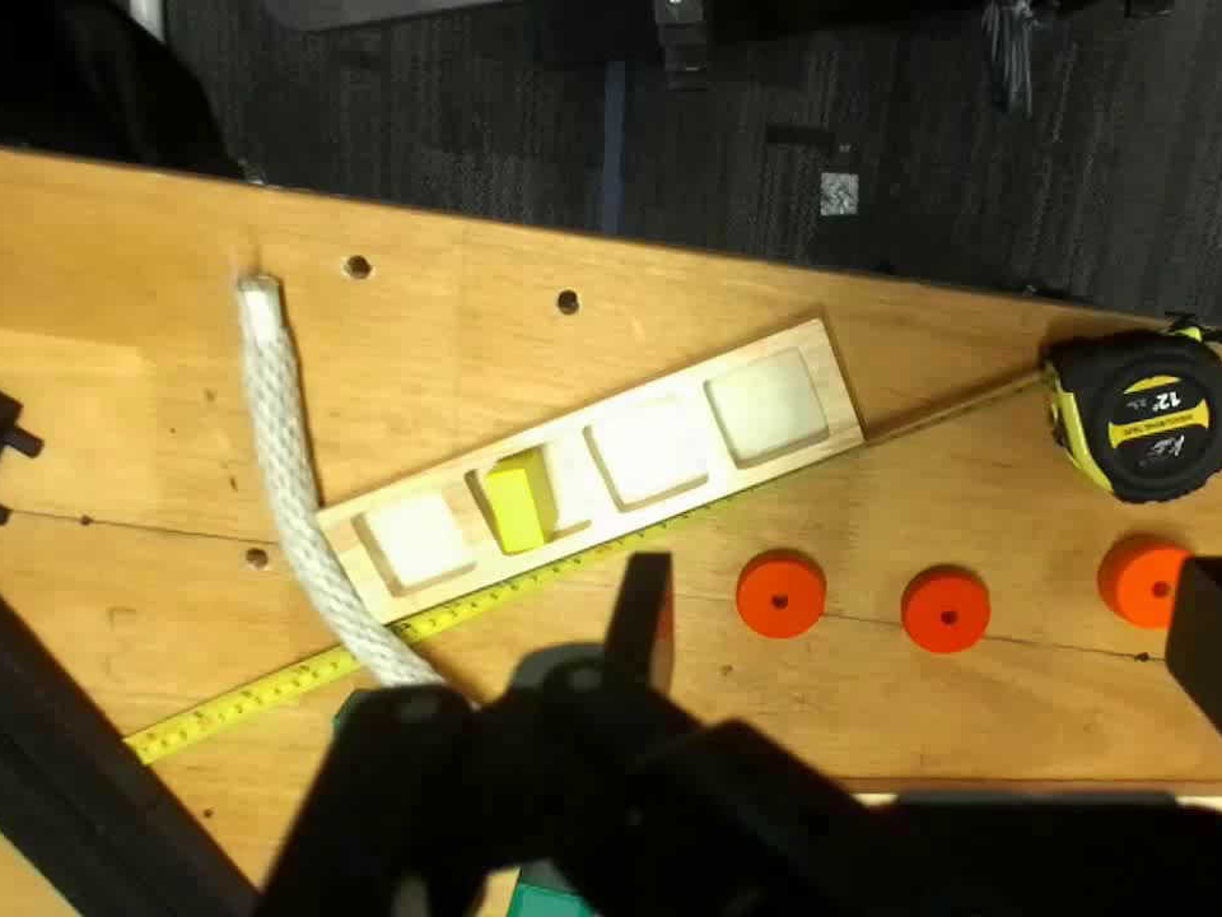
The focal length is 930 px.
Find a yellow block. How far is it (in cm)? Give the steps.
Pixel: (518, 479)
Edges: (509, 458), (535, 548)
Apparent span = sqrt((535 - 509)^2 + (548 - 458)^2) = 94 px
Actual span ≈ 3.6 cm
Distance from the camera = focal length * actual span / apparent span = 930 * 3.6 / 94 = 35.6 cm
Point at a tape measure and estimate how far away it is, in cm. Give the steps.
Pixel: (1146, 399)
Edges: (1136, 331), (1159, 501)
Apparent span = sqrt((1159 - 1136)^2 + (501 - 331)^2) = 172 px
Actual span ≈ 6.3 cm
Distance from the camera = focal length * actual span / apparent span = 930 * 6.3 / 172 = 34.1 cm
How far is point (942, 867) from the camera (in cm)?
7.5
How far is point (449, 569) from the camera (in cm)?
38.6
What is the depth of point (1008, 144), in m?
1.185
